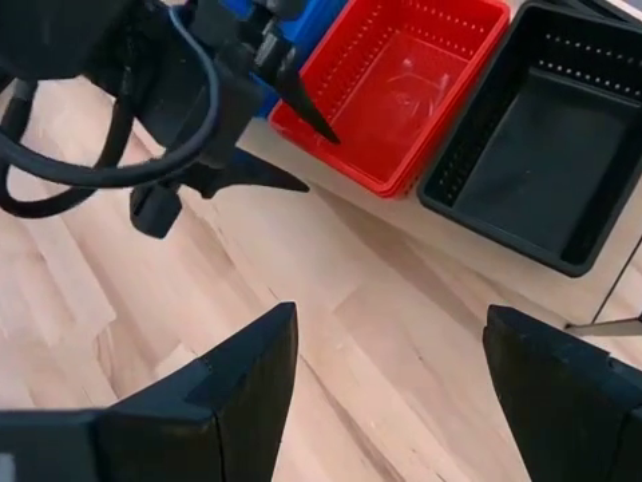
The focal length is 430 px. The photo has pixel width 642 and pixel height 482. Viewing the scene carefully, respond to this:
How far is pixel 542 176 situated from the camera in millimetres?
307

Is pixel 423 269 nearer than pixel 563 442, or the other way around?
pixel 563 442

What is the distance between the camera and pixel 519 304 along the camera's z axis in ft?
1.159

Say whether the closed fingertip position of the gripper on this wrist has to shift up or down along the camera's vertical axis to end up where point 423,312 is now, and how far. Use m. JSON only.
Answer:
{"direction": "down", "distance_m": 0.044}

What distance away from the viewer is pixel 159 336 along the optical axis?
1.536 feet

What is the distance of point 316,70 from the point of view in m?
0.348

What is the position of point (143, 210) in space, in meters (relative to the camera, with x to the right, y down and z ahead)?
(-0.111, -0.019, 0.283)

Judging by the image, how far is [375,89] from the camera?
1.239 ft

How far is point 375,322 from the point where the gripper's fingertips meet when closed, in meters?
0.289

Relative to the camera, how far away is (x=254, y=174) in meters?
0.309

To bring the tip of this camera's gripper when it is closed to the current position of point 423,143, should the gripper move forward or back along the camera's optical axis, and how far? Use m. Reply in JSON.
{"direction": "forward", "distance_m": 0.185}

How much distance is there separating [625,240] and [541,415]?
296mm

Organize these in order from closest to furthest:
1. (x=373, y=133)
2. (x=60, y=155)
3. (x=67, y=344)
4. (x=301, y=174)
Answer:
(x=373, y=133)
(x=301, y=174)
(x=67, y=344)
(x=60, y=155)

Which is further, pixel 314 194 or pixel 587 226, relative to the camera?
pixel 314 194

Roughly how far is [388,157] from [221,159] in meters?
0.173

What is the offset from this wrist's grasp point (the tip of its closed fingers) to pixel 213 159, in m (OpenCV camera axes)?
(-0.074, -0.061, 0.120)

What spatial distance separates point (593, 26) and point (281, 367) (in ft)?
1.002

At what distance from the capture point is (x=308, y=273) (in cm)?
42.3

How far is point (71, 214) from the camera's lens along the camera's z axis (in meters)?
0.558

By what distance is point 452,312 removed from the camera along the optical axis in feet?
1.228

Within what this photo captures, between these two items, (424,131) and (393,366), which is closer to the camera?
(424,131)

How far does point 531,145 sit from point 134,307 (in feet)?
1.393

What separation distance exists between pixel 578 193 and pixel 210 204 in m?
0.357

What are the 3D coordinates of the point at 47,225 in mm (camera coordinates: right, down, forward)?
(-340, -19, 569)

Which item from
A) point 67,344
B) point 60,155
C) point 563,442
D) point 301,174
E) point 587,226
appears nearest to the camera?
point 563,442

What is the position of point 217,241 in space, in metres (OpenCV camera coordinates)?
(-0.108, 0.001, 0.470)

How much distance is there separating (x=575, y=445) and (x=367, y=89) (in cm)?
35.4
